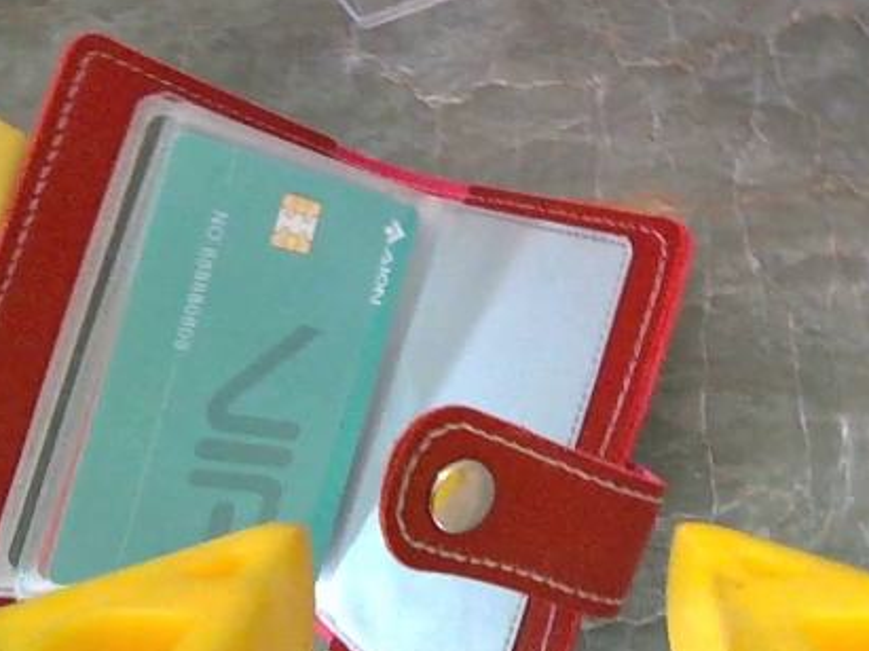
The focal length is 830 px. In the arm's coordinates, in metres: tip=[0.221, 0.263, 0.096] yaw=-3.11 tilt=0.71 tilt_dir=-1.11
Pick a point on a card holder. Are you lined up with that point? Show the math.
Card holder: pixel (512, 381)
Going straight down, the gripper lands at: (550, 533)
Error right in the picture: about -0.018 m
Error up in the picture: about 0.022 m
Picture right, in the arm's axes = (cos(yaw), sin(yaw)) = (cos(-3.11), sin(-3.11)) = (-1.000, -0.032)
Picture up, in the arm's axes = (-sin(yaw), cos(yaw)) = (0.032, -1.000)
Move = error right * picture right + error up * picture up = -0.018 * (-1.000, -0.032) + 0.022 * (0.032, -1.000) = (0.019, -0.021) m
Target = tip + move = (0.221, 0.263) + (0.019, -0.021) = (0.240, 0.242) m
Length of the move = sqrt(0.019^2 + (-0.021)^2) = 0.028 m
Lined up (within 0.02 m)? 0.028 >= 0.02, so no
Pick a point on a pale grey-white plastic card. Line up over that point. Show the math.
Pale grey-white plastic card: pixel (504, 335)
Going straight down, the gripper lands at: (550, 533)
Error right in the picture: about -0.020 m
Error up in the picture: about 0.032 m
Picture right, in the arm's axes = (cos(yaw), sin(yaw)) = (cos(-3.11), sin(-3.11)) = (-1.000, -0.032)
Picture up, in the arm's axes = (-sin(yaw), cos(yaw)) = (0.032, -1.000)
Move = error right * picture right + error up * picture up = -0.020 * (-1.000, -0.032) + 0.032 * (0.032, -1.000) = (0.021, -0.031) m
Target = tip + move = (0.221, 0.263) + (0.021, -0.031) = (0.242, 0.232) m
Length of the move = sqrt(0.021^2 + (-0.031)^2) = 0.037 m
Lined up to begin with (within 0.02 m)? 0.037 >= 0.02, so no
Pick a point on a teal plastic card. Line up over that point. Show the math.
Teal plastic card: pixel (231, 387)
Going straight down, the gripper lands at: (550, 533)
Error right in the picture: about -0.070 m
Error up in the picture: about 0.020 m
Picture right, in the arm's axes = (cos(yaw), sin(yaw)) = (cos(-3.11), sin(-3.11)) = (-1.000, -0.032)
Picture up, in the arm's axes = (-sin(yaw), cos(yaw)) = (0.032, -1.000)
Move = error right * picture right + error up * picture up = -0.070 * (-1.000, -0.032) + 0.020 * (0.032, -1.000) = (0.071, -0.018) m
Target = tip + move = (0.221, 0.263) + (0.071, -0.018) = (0.292, 0.245) m
Length of the move = sqrt(0.071^2 + (-0.018)^2) = 0.073 m
Lined up to begin with (within 0.02 m)? 0.073 >= 0.02, so no
